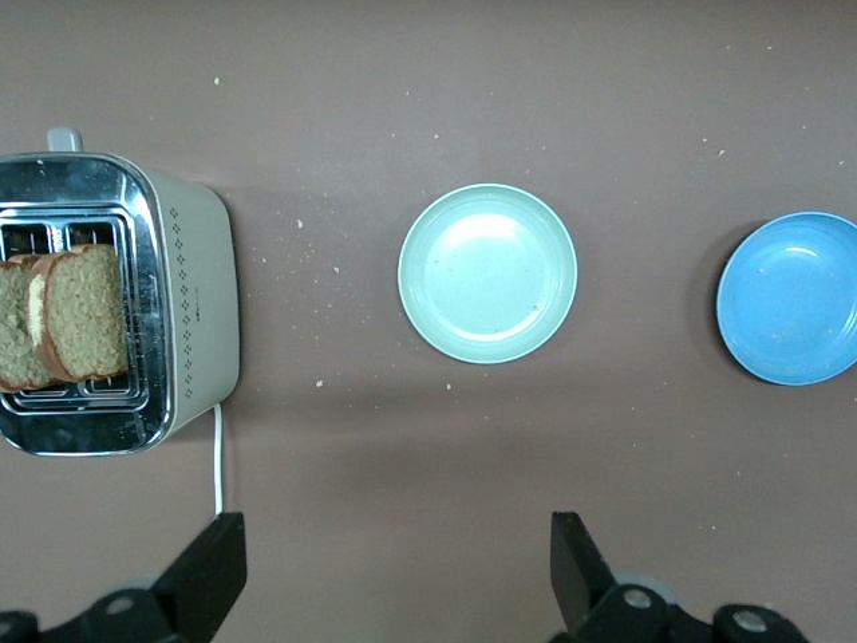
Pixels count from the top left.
- Pick up or down. In the frame, which way is the bread located at [75, 320] from the toaster located at [67, 197]?
1: down
2: up
- 1
- Considering only horizontal position, should the toaster located at [67, 197] be moved right or left to be centred in the frame?
1: left
2: right
- 2
- In which horizontal direction in the image must the bread located at [75, 320] be moved to line up with the gripper?
1: left
2: right
- 2
